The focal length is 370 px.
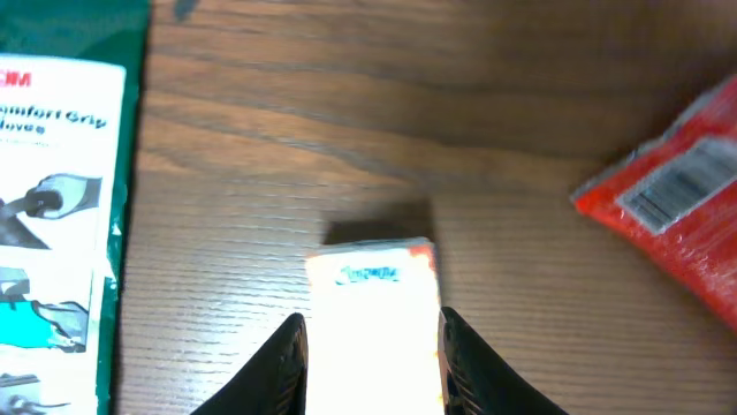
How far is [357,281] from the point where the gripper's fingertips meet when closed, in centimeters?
4.8

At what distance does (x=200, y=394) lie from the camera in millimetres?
185

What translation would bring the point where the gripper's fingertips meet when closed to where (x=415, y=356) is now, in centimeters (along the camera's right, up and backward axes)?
(1.9, -2.2, -4.7)

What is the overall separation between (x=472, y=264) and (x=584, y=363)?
0.075 meters

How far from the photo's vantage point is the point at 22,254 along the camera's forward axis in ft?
0.545

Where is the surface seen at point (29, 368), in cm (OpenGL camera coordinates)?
(-15.5, -7.5, -17.1)

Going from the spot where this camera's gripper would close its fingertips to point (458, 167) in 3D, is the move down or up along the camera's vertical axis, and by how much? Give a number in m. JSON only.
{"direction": "up", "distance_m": 0.053}

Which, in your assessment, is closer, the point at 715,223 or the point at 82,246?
the point at 715,223

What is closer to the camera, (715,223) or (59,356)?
(715,223)

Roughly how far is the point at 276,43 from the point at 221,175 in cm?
6.9

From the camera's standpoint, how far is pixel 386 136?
0.587 feet

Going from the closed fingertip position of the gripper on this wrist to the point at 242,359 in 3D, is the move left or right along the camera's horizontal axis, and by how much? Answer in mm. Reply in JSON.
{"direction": "left", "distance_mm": 61}

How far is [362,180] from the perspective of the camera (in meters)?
0.180

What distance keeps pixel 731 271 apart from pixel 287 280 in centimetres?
19.1

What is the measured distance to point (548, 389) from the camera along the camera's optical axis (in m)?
0.183

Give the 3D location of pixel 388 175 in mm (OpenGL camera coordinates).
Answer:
(11, 14, -180)

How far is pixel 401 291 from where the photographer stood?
144mm

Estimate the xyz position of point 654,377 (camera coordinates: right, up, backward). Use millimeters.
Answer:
(143, -85, -182)

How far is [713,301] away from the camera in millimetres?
163

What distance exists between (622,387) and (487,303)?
79 mm

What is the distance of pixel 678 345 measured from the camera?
0.181 meters

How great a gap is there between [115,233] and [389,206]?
0.429 feet

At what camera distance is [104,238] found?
174mm

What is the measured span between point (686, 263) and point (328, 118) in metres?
0.170
